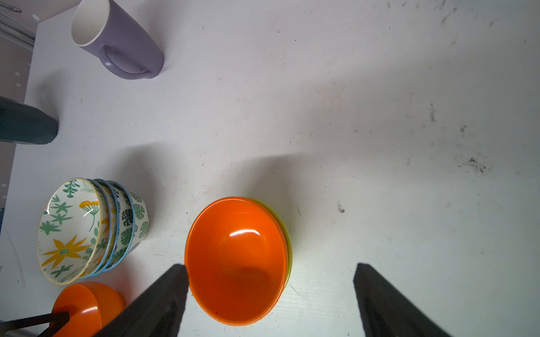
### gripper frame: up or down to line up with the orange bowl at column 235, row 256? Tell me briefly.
The gripper should go down.

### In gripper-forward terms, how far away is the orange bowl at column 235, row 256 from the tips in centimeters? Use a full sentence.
The forward offset of the orange bowl at column 235, row 256 from the gripper's fingertips along the approach axis is 10.1 centimetres.

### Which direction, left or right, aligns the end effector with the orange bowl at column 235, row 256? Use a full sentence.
Compared with the jaws, the orange bowl at column 235, row 256 is off to the left.

